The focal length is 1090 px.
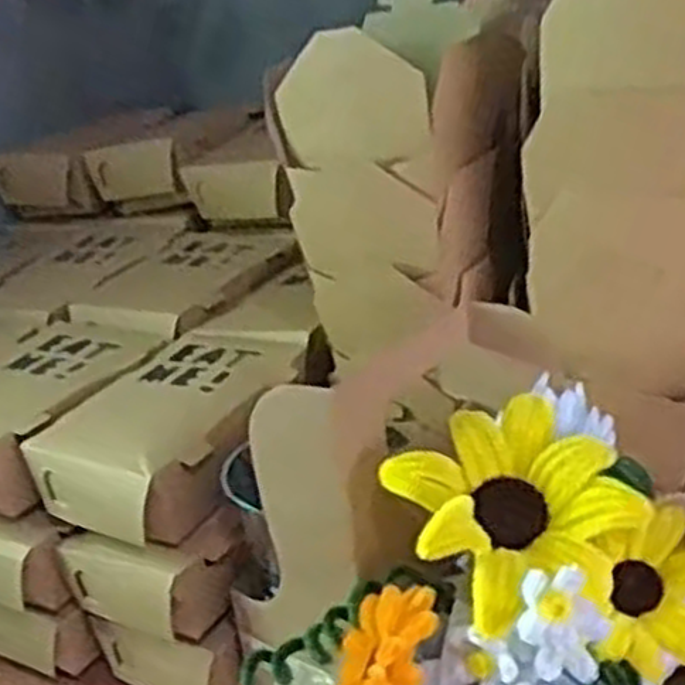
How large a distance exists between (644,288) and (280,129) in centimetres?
19.9

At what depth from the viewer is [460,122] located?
0.542 metres

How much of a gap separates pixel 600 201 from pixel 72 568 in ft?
1.072

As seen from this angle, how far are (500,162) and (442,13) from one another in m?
0.092

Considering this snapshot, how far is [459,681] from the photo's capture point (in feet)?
1.419

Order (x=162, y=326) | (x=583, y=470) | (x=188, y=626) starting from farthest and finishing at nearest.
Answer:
(x=162, y=326) → (x=188, y=626) → (x=583, y=470)

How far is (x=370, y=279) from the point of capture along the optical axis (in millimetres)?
562

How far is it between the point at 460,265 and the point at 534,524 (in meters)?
0.171

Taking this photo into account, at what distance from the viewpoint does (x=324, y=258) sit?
0.578 m

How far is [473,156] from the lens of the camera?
0.553m

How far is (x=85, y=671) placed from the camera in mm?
621

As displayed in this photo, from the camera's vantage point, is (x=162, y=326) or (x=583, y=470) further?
(x=162, y=326)

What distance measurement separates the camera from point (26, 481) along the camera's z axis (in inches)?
22.89

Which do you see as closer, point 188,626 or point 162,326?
point 188,626

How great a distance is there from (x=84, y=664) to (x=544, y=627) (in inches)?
12.85

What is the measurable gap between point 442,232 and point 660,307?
0.365 ft

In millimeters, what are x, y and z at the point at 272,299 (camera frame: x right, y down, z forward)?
(-48, -27, 750)

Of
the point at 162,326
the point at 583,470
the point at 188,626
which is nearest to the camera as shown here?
the point at 583,470

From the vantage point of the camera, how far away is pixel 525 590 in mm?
400

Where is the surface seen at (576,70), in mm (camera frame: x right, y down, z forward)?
(102, -117, 498)

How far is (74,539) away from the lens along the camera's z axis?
1.887 ft

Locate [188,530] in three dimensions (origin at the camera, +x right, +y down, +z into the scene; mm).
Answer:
(-80, 98, 555)
